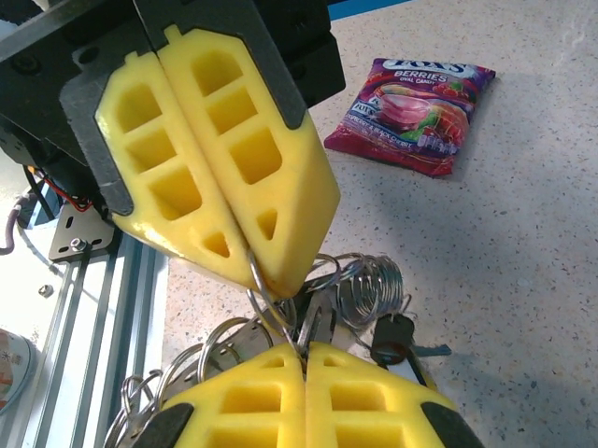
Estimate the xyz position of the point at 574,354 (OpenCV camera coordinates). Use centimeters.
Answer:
(17.8, 8.2, 23.5)

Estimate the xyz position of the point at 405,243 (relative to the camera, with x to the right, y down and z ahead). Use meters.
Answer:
(0.088, 0.013, 0.304)

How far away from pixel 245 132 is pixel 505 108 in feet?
1.250

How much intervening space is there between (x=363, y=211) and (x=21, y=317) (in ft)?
1.062

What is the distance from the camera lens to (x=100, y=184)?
0.084 meters

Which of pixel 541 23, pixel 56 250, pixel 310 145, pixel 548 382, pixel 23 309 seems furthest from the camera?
pixel 541 23

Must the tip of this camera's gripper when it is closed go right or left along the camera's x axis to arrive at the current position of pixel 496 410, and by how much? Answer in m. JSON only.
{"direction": "right", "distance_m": 0.121}

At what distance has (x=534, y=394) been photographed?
0.742 feet

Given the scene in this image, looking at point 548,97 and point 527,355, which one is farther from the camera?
point 548,97

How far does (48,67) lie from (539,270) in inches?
12.22

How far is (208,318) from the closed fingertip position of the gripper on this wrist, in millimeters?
220

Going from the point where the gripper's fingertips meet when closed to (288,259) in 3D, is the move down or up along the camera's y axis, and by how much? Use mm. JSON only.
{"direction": "up", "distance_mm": 28}

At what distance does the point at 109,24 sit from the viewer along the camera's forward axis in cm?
9.6

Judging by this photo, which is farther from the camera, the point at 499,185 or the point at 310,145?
the point at 499,185

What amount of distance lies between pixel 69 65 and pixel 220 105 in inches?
1.99

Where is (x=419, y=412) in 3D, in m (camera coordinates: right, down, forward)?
(0.020, 0.031, 0.060)

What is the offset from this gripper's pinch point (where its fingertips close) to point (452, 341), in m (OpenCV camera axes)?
(0.104, 0.044, 0.160)

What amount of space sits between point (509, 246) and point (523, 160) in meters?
0.098

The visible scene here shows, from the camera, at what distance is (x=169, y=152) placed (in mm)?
88

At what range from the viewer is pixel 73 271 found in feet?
1.148

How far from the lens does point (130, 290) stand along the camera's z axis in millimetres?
331

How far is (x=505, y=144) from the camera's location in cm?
34.5

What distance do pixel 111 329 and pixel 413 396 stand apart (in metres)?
0.308

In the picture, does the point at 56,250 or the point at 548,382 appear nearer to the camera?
the point at 548,382

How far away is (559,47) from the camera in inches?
16.26

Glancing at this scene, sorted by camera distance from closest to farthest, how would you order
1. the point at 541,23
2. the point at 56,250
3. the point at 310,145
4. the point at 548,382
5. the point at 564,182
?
the point at 310,145 < the point at 548,382 < the point at 564,182 < the point at 56,250 < the point at 541,23

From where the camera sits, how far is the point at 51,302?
13.02 inches
